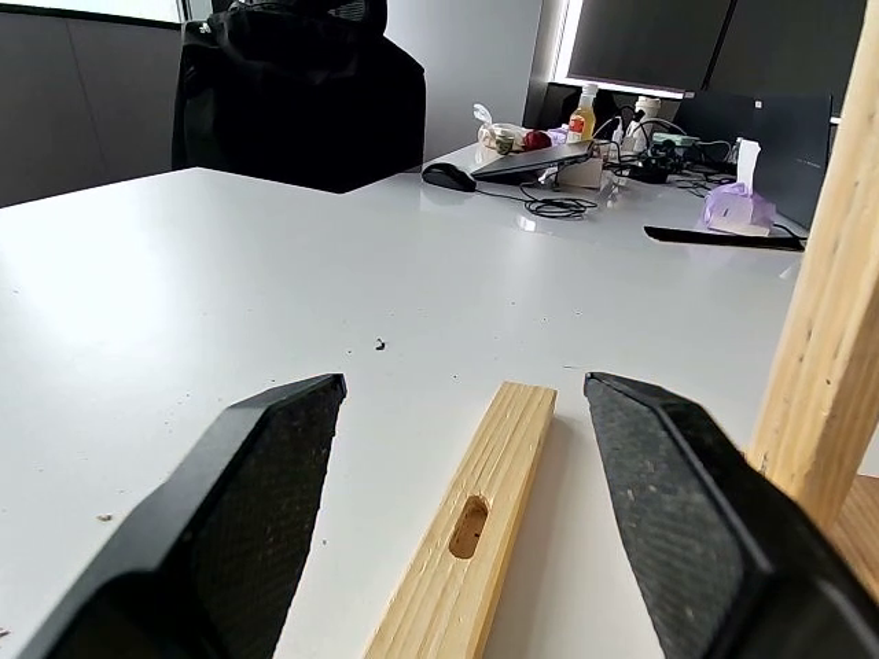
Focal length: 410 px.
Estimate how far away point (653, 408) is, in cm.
7.2
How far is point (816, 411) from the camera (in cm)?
14.4
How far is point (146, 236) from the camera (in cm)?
41.8
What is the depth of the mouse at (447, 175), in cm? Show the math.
Physical size ≈ 10.1 cm
Edge pixels: (424, 170), (476, 182)
Apparent size = √((476 - 424)² + (182 - 170)²) = 53 px
Depth = focal length · physical size / apparent size = 410 · 10.1 / 53 = 78.1 cm
